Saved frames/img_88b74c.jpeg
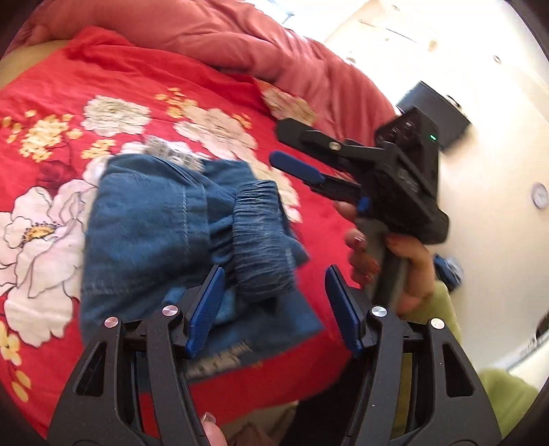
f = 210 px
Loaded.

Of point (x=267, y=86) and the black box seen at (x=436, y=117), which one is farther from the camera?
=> the black box seen at (x=436, y=117)
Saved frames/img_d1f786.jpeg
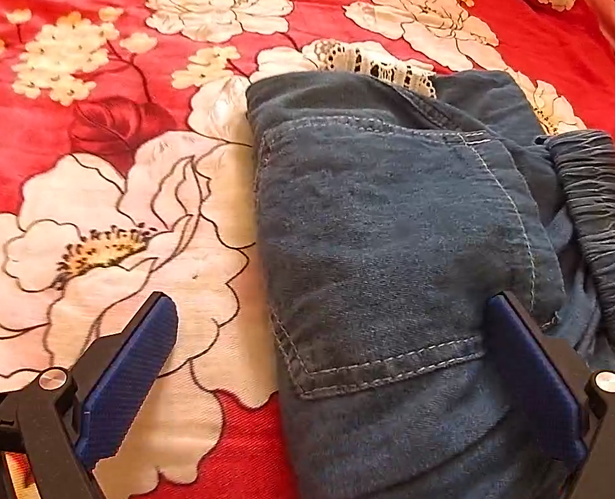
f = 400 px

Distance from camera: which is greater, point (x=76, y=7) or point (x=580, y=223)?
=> point (x=76, y=7)
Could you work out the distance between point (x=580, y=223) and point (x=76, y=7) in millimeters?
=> 314 mm
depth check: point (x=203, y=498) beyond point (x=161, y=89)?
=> no
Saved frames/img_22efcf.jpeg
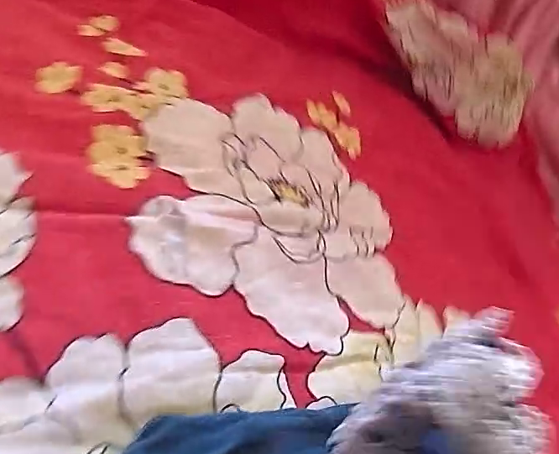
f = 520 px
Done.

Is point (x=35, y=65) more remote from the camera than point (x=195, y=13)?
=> no
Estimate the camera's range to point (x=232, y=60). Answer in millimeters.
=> 329 mm
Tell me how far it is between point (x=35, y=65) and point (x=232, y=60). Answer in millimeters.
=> 133 mm
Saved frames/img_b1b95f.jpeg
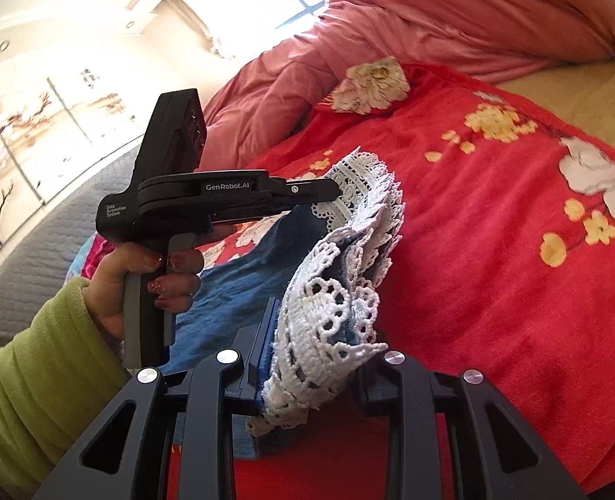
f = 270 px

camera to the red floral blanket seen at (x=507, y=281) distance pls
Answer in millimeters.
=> 101 mm
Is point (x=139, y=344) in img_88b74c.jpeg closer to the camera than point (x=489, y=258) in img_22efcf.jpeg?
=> yes
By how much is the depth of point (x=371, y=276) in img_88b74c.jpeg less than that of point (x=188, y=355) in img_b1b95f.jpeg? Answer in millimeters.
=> 73 mm
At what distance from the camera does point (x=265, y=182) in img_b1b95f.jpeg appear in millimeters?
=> 154 mm
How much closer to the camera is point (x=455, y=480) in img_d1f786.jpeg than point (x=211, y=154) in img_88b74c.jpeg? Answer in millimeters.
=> 210 mm
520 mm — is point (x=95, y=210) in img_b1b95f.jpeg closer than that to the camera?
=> no
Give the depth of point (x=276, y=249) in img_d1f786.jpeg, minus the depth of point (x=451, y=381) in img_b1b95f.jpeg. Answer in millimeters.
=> 56 mm
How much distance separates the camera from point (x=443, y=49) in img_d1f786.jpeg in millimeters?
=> 278 mm
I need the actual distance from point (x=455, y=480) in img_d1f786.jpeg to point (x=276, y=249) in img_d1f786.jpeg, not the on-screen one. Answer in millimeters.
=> 86 mm
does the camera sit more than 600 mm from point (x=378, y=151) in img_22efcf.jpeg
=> no
